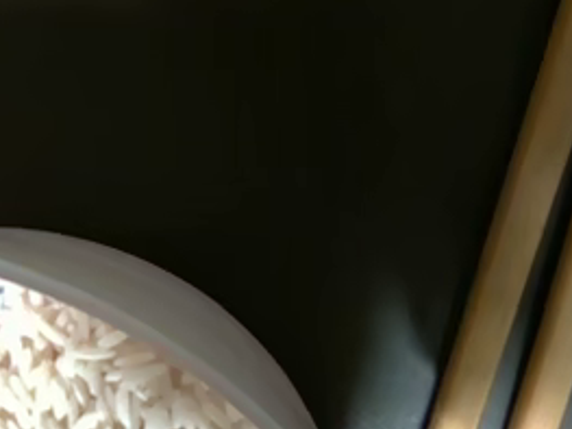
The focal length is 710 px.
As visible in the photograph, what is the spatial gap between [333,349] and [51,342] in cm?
4.4

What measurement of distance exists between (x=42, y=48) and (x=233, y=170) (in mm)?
33

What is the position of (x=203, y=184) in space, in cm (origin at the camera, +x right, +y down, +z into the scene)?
(-1.3, -0.4, 11.3)

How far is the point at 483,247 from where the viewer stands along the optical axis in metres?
0.11

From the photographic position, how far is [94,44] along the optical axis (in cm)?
11.0

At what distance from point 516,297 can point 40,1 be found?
85mm

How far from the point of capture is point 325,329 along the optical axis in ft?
0.38

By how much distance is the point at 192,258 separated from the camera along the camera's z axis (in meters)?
0.12

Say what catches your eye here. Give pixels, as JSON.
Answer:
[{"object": "white bowl", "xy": [188, 325]}]

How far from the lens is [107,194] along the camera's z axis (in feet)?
0.38

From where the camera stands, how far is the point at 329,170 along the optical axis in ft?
0.36

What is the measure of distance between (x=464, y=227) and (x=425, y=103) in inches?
0.80

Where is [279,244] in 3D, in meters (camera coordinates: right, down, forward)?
(-0.001, 0.005, 0.114)

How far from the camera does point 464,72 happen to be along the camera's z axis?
0.11 metres

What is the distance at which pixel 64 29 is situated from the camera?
110 mm
